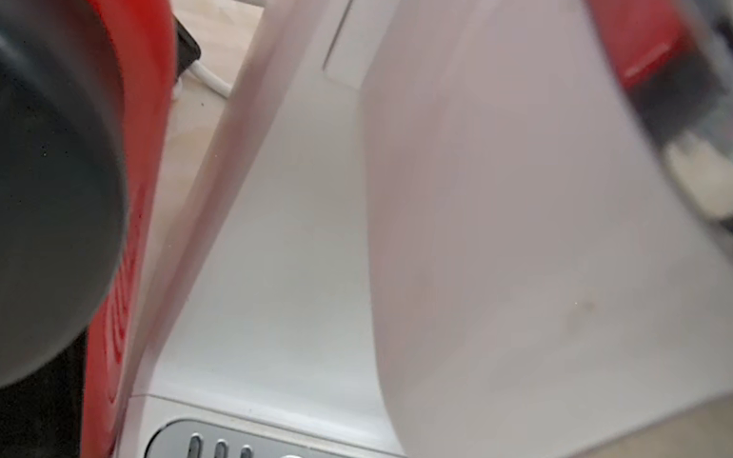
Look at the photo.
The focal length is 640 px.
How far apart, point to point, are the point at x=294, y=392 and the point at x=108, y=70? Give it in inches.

6.3 inches

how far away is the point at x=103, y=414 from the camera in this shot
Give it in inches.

7.1 inches

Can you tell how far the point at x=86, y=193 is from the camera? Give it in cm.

7.5 centimeters

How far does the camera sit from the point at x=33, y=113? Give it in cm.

6.6 centimeters

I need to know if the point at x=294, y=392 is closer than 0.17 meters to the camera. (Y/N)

N

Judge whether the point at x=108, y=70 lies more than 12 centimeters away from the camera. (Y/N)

N

